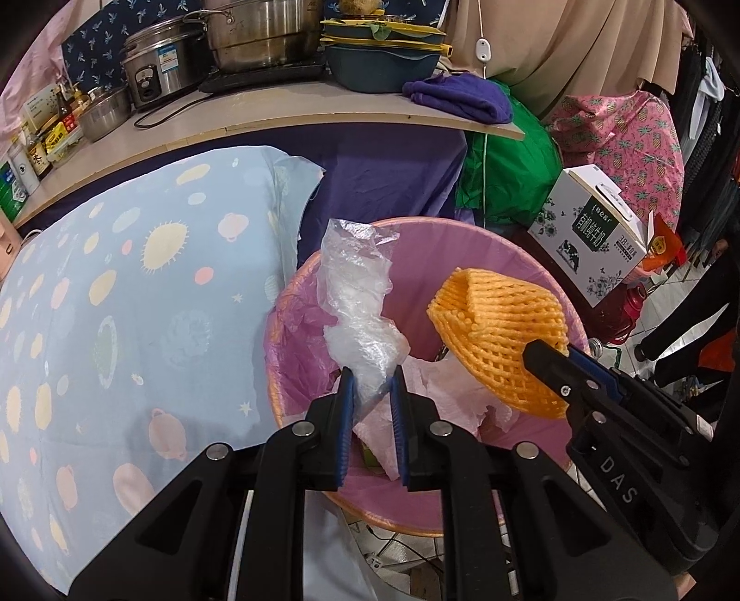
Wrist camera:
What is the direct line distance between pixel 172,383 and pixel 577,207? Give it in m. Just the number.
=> 0.748
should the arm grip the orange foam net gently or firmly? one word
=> Gently
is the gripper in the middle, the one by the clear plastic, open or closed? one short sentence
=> It's closed on the clear plastic, or nearly so.
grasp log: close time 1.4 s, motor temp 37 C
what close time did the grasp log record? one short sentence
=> The close time was 1.4 s.
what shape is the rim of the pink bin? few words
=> round, roughly circular
